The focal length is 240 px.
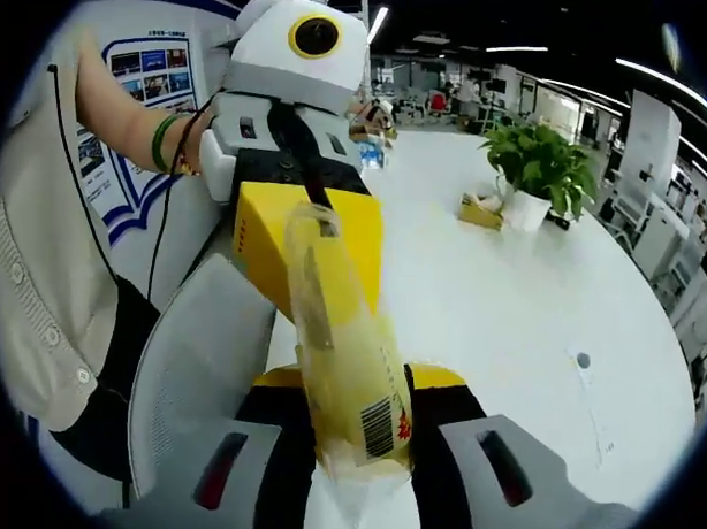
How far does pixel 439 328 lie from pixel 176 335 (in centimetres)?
43.1

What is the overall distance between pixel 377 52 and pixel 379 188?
6.099m

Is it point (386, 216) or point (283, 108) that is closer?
point (283, 108)

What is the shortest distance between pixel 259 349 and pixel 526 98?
6.404 meters

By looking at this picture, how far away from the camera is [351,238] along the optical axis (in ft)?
0.256

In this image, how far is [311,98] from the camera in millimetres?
112

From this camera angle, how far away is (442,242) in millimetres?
586

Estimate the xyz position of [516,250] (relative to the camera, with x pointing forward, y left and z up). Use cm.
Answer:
(54.4, -43.4, 3.6)

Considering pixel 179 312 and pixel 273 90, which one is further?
pixel 179 312

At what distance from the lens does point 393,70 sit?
14.928ft

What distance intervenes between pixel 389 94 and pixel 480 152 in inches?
206.63

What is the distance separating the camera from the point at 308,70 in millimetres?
96

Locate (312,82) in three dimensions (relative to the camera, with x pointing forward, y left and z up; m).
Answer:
(0.103, 0.023, 0.098)

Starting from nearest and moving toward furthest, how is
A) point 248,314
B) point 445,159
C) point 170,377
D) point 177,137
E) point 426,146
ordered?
point 177,137 → point 170,377 → point 248,314 → point 445,159 → point 426,146

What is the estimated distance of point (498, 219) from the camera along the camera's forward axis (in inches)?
22.99

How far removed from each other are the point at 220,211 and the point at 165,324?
2.396 meters

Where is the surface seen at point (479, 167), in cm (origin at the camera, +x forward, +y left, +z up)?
(98.9, -60.5, 46.6)

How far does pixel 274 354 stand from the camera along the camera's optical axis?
0.392m

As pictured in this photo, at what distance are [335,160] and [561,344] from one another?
524 mm

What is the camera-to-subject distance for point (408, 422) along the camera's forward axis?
0.064m

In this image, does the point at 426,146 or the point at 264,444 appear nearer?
the point at 264,444

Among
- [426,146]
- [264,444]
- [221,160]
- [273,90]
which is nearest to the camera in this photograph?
[264,444]

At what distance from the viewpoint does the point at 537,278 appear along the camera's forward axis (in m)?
0.464
